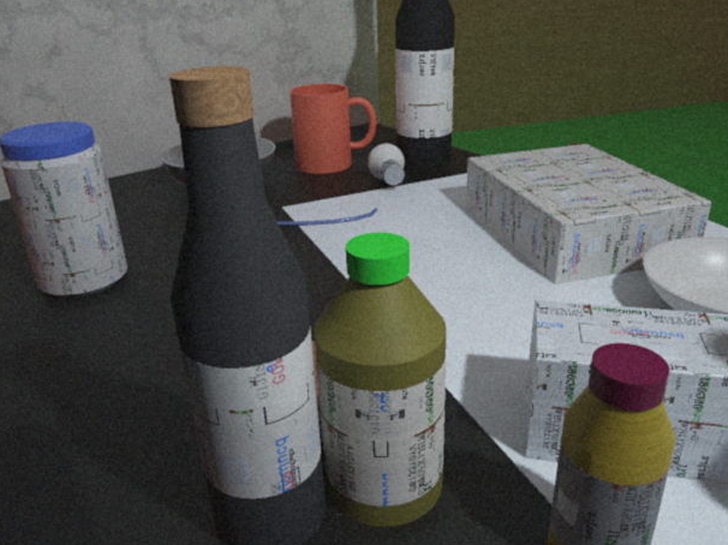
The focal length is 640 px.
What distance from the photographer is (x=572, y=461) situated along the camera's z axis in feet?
0.921

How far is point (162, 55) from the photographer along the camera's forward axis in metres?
0.864

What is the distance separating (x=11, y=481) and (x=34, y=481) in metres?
0.013

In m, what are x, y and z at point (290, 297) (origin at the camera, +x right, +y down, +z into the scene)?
(-0.031, 0.010, 0.272)

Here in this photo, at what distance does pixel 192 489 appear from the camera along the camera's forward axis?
36.5 centimetres

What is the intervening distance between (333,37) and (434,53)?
0.835 feet

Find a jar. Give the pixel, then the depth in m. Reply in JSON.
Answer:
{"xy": [64, 207], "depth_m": 0.534}

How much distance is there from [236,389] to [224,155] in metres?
0.100

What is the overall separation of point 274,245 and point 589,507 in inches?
6.97

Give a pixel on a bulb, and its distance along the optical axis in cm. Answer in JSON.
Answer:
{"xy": [387, 163], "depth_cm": 77.6}

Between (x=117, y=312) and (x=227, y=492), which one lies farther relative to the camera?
(x=117, y=312)

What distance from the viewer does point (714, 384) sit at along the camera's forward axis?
0.328 m

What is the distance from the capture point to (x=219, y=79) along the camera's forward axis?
0.765 ft

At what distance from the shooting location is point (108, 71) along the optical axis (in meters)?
0.832

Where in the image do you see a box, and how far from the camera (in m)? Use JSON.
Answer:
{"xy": [691, 389], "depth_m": 0.332}

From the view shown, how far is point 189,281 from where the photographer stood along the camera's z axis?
0.264m

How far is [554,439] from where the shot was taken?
366 millimetres

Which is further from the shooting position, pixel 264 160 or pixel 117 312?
pixel 264 160

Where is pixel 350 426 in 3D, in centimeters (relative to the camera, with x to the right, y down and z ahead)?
(-0.7, 7.5, 31.2)
